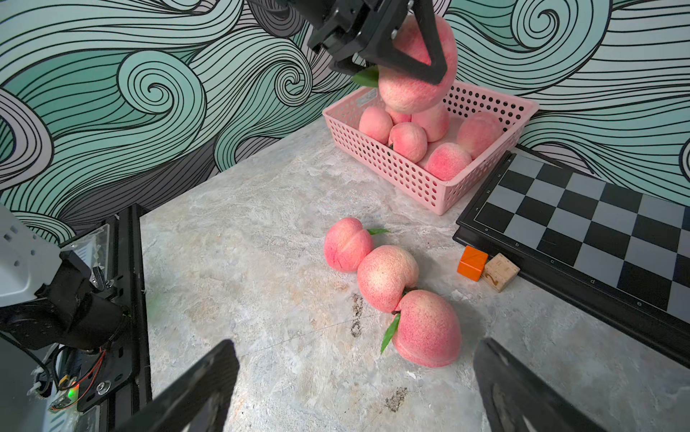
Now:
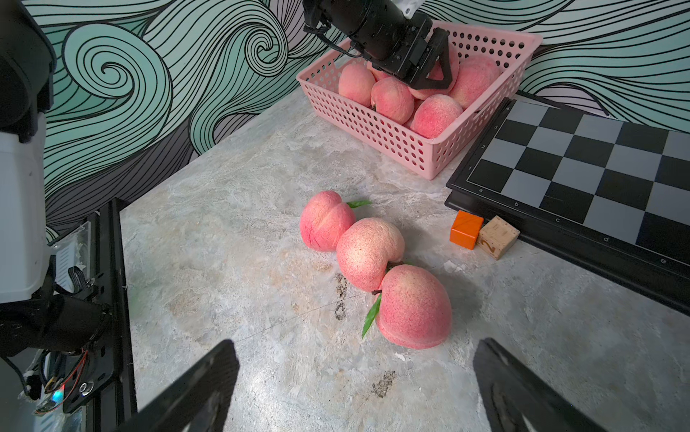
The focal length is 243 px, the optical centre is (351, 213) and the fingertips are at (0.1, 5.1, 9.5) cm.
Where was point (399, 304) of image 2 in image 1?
[418, 324]
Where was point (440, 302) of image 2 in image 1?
[452, 325]
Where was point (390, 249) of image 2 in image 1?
[408, 275]
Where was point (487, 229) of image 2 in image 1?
[491, 264]
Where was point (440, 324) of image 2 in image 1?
[452, 345]
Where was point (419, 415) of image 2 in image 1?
[429, 430]
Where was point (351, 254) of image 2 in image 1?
[373, 276]
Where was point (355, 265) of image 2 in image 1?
[377, 286]
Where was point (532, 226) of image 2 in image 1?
[530, 265]
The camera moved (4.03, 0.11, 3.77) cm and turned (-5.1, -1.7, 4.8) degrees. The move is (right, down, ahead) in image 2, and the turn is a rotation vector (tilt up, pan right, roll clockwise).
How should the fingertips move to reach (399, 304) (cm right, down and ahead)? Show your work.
In image 1: (418, 324)
Lens distortion: small
Corrected for the turn = (418, 324) rotated by (5.1, 1.7, -4.8) degrees = (431, 294)
Shift in x = 431 - 399 = 32 px
Pixels from centre = 431 - 351 = 80 px
Depth = (focal length * move right - pixels from centre * move ahead) / shift = (243 * 4.03 - 80 * 3.77) / 32 = (979.29 - 301.6) / 32 = 677.69 / 32 = 21.2 cm
Right of the camera ≈ 4.2 cm
Down from the camera ≈ 7.4 cm
From the fingertips = (right, down, depth) - fingertips = (4.2, 7.4, 21.2) - (0.1, 5.1, 9.5) = (4.1, 2.3, 11.7) cm
Would closing now pinch that exact spot? no
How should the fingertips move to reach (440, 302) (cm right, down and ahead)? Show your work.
In image 1: (452, 325)
Lens distortion: small
Corrected for the turn = (452, 325) rotated by (5.1, 1.7, -4.8) degrees = (465, 292)
Shift in x = 465 - 440 = 25 px
Pixels from centre = 465 - 351 = 114 px
Depth = (focal length * move right - pixels from centre * move ahead) / shift = (243 * 4.03 - 114 * 3.77) / 25 = (979.29 - 429.78) / 25 = 549.51 / 25 = 22.0 cm
Right of the camera ≈ 8.1 cm
Down from the camera ≈ 7.5 cm
From the fingertips = (right, down, depth) - fingertips = (8.1, 7.5, 22.0) - (0.1, 5.1, 9.5) = (8.0, 2.4, 12.5) cm
Would closing now pinch that exact spot? no
